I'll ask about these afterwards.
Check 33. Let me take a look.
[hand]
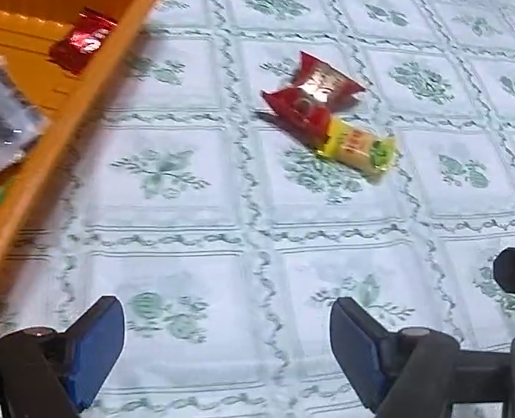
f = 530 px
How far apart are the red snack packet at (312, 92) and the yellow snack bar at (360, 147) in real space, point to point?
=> 1.8 in
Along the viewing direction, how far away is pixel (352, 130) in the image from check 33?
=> 13.0 in
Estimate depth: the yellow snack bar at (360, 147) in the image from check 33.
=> 12.6 in
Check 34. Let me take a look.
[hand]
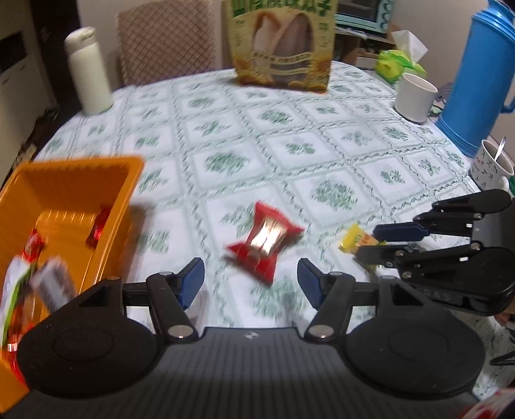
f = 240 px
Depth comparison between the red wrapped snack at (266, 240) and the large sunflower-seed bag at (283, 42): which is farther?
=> The large sunflower-seed bag
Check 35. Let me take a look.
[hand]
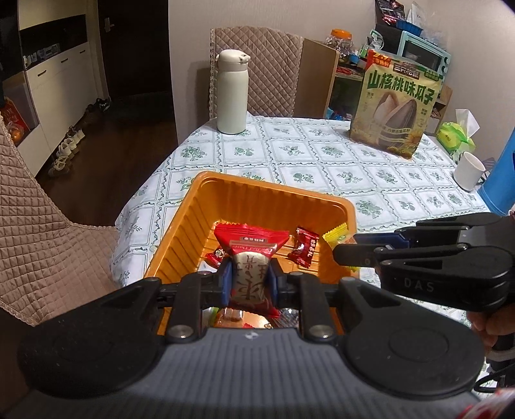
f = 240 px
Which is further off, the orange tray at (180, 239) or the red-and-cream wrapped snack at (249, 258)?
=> The orange tray
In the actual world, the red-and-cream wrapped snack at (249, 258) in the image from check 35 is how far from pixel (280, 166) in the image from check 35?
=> 13.2 in
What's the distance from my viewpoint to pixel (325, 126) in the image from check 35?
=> 23.2 in
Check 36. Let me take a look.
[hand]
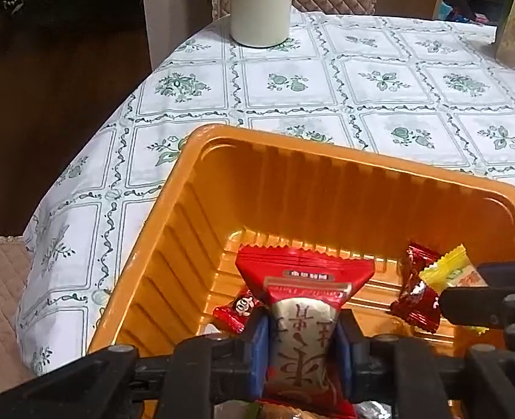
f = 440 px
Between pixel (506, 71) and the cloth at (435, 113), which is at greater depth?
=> Pixel (506, 71)
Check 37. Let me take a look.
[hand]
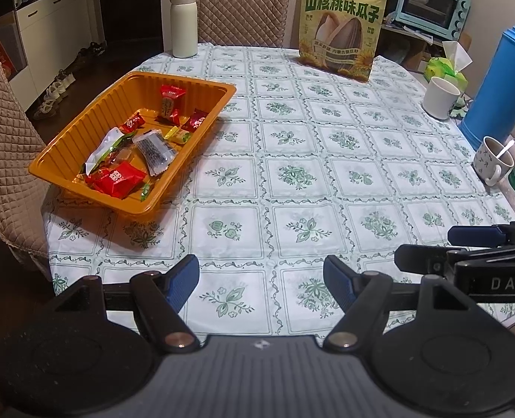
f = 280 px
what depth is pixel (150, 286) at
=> 3.4 in
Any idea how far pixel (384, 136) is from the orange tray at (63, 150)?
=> 21.3 in
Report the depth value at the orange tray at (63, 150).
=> 12.8 in
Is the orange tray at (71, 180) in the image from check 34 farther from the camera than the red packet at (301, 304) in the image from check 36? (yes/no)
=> Yes
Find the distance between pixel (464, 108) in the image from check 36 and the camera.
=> 15.9 in
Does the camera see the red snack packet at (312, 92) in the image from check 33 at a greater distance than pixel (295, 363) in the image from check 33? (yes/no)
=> Yes
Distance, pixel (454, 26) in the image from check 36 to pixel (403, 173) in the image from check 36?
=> 16.4 in
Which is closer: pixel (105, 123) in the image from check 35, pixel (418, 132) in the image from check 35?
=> Pixel (418, 132) in the image from check 35
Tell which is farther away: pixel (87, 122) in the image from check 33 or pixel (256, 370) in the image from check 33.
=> Pixel (87, 122) in the image from check 33
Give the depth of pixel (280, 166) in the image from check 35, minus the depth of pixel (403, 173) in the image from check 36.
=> 8.0 in
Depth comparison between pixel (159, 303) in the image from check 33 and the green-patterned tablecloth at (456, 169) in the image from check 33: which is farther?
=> The green-patterned tablecloth at (456, 169) in the image from check 33
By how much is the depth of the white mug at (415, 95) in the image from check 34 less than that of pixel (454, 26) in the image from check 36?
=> 7.5 in
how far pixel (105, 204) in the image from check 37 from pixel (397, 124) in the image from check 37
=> 21.1 in
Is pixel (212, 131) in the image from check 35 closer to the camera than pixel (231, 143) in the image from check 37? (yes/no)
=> No
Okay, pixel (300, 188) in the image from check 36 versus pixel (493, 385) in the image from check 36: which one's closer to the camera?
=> Pixel (493, 385) in the image from check 36
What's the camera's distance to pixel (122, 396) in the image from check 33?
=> 8.8 in
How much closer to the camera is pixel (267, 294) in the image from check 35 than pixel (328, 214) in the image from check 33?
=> 6.5 in
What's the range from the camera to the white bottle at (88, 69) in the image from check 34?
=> 12.7 in
